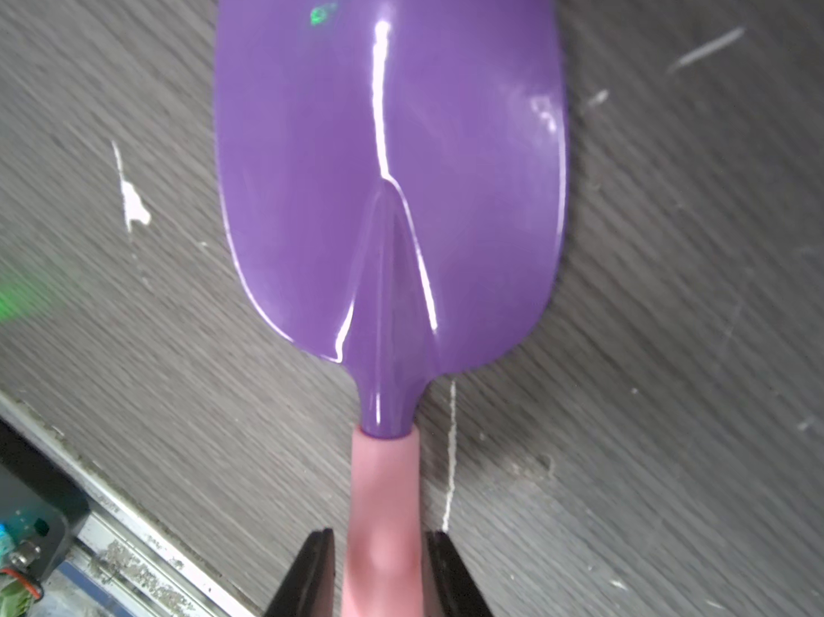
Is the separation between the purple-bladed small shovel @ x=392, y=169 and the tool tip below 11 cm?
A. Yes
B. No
A
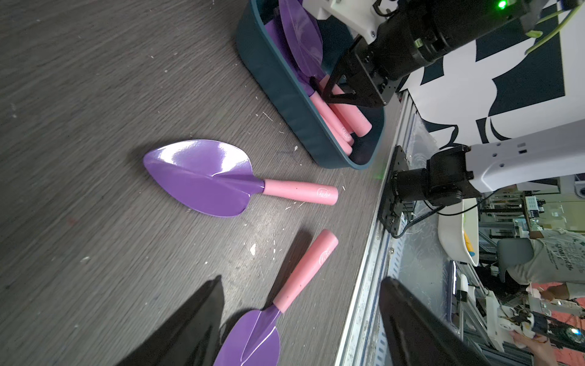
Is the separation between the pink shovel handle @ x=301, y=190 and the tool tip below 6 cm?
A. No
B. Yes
A
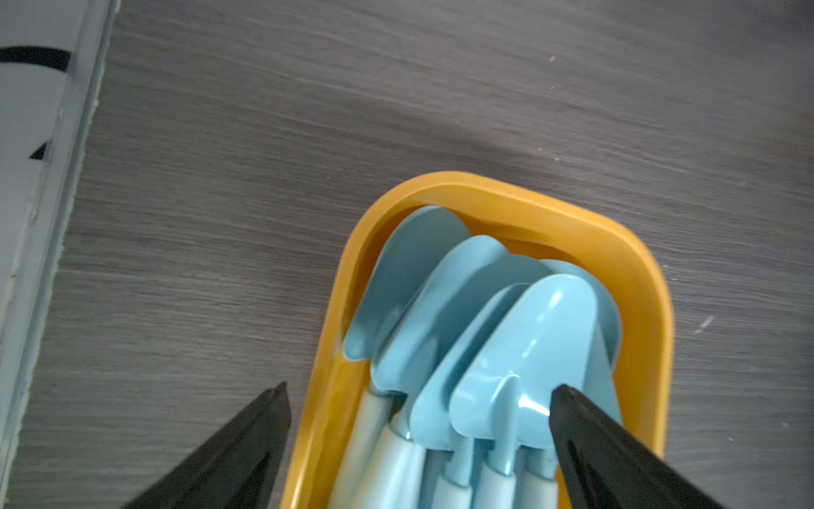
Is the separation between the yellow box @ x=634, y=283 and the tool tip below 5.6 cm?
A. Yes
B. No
B
